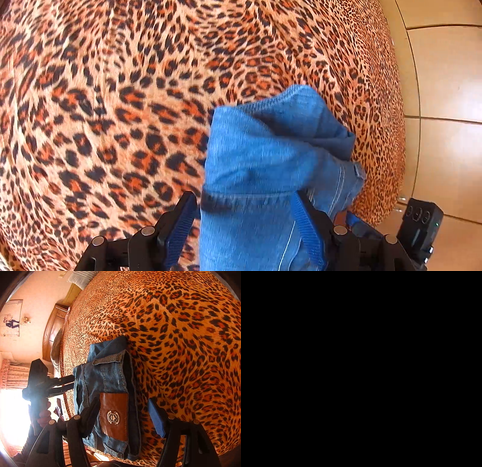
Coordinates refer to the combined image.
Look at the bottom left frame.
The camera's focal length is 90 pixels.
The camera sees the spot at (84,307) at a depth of 411 mm.
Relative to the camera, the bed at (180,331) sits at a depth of 92 mm.
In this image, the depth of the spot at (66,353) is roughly 505 mm.
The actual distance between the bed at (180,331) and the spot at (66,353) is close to 603 mm.
